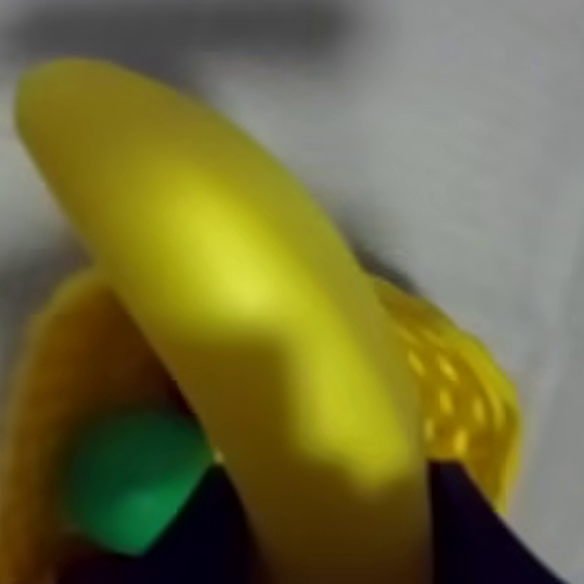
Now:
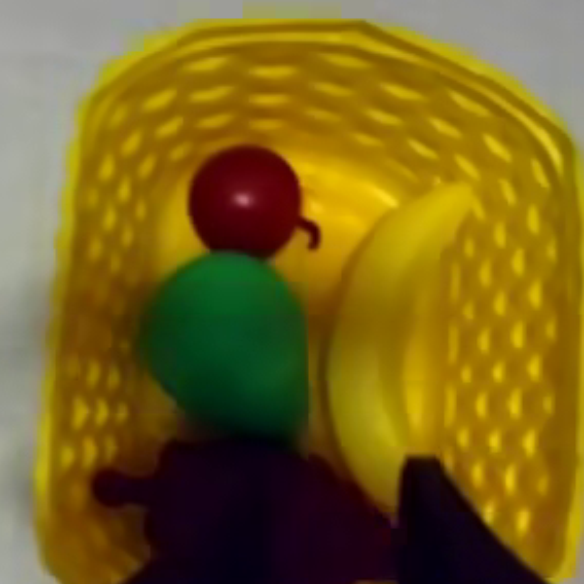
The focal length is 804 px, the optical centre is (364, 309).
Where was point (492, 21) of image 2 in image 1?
[483, 162]
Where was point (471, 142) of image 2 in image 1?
[422, 353]
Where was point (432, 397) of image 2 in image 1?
hidden
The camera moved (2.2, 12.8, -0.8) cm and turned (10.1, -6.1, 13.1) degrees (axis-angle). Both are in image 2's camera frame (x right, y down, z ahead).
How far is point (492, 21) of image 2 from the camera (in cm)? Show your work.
In image 1: (483, 162)
Lens distortion: too large to triangulate
Estimated depth ≈ 39.3 cm
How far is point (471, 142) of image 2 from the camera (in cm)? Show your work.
In image 1: (422, 353)
Lens distortion: small
Corrected for the turn = (422, 353) rotated by (-10.1, 6.1, -13.1) degrees = (536, 474)
Parallax in y = 474 - 142 = 332 px
Pixels from centre = 474 - 309 = 165 px
Depth = (focal length * move down - pixels from centre * move ahead) / parallax = (804 * 12.8 - 165 * (-0.8)) / 332 = (10291.2 - (-132)) / 332 = 10423.2 / 332 = 31.4 cm
